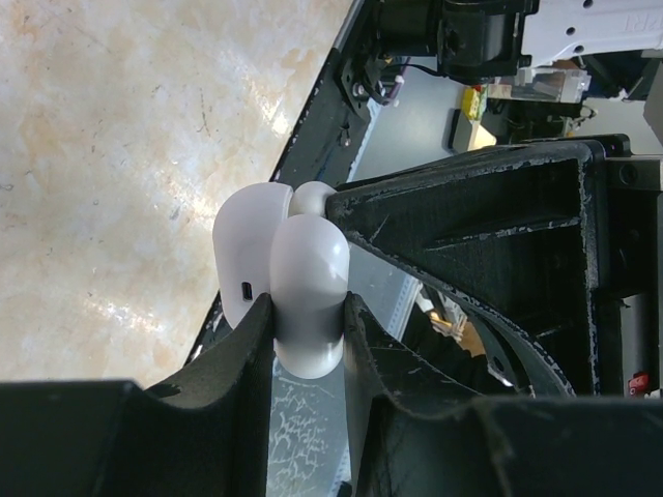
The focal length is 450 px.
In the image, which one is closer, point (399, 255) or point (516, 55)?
point (399, 255)

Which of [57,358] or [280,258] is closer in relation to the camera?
[280,258]

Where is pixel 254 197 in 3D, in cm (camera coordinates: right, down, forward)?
(-2.5, -1.6, 14.2)

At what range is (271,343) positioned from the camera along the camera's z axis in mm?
119

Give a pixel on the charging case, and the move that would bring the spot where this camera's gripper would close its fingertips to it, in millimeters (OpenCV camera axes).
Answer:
(246,249), offset (-20, -19, -8)

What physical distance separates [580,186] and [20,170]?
229mm

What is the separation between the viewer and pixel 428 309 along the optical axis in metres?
1.037

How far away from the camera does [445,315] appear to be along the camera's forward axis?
1.073m

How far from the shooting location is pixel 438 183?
147 mm

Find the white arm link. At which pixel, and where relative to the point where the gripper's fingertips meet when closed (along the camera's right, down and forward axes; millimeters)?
[610, 26], offset (236, -202, 227)

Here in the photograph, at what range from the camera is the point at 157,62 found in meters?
0.252

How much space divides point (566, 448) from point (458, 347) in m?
1.145

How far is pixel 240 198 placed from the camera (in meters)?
0.143

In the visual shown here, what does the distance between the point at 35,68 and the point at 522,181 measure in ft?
0.691

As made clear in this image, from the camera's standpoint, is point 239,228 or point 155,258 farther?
point 155,258

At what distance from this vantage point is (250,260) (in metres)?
0.143

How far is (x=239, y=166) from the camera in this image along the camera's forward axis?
0.338 m

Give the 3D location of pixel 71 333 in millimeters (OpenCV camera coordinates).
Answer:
(-145, 48, 241)

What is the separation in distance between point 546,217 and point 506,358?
0.065 m
